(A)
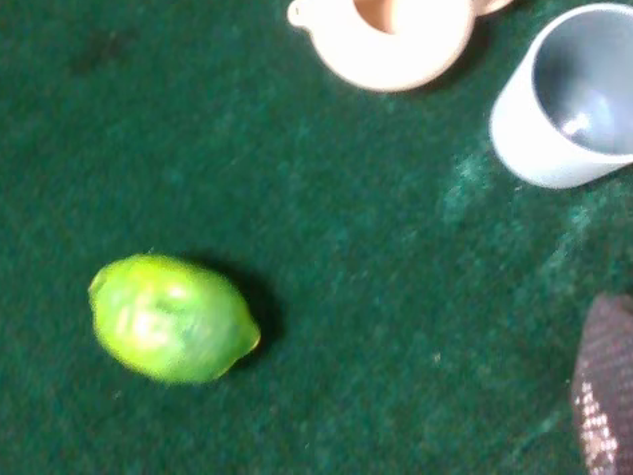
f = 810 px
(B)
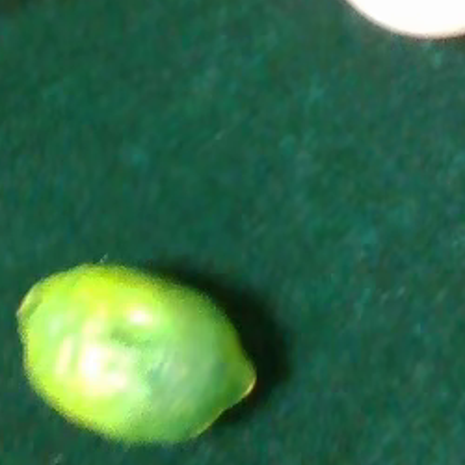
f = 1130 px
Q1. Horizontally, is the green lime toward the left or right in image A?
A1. left

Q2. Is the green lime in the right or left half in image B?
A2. left

